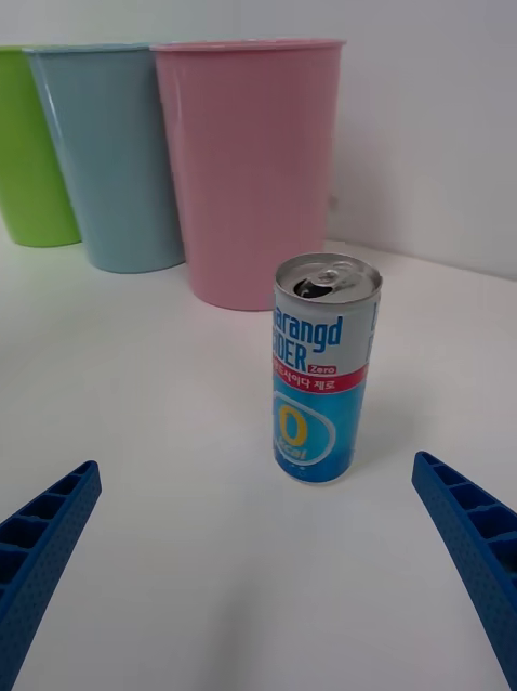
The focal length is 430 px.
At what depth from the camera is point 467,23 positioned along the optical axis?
14.93 inches

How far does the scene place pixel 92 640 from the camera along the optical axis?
194mm

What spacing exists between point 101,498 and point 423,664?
0.189m

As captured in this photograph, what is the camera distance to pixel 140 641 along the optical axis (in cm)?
19.4

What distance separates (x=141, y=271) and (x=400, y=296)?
0.293 meters

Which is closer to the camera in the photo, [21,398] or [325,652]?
[325,652]

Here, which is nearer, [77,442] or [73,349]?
[77,442]

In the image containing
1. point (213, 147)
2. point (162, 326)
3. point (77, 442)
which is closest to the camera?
point (77, 442)

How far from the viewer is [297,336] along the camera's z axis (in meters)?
0.200

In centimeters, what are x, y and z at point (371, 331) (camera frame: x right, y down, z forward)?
(5.4, -0.6, 20.4)

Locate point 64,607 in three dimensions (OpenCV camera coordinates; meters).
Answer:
(-0.096, 0.129, 0.206)

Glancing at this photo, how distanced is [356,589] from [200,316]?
0.279 m

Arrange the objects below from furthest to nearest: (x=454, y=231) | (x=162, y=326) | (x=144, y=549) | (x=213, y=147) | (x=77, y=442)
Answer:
(x=454, y=231) > (x=162, y=326) > (x=213, y=147) > (x=77, y=442) > (x=144, y=549)

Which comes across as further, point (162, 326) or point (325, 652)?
point (162, 326)

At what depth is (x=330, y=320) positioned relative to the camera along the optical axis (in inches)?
7.44

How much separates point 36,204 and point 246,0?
34.5cm

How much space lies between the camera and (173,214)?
18.97 inches

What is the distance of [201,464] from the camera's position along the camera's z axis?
275 millimetres

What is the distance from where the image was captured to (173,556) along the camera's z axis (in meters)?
0.226

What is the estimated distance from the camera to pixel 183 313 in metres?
0.425

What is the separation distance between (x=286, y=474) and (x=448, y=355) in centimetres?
18.7

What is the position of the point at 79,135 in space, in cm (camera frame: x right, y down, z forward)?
(-17.5, -20.5, 41.2)

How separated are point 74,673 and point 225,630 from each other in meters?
0.068
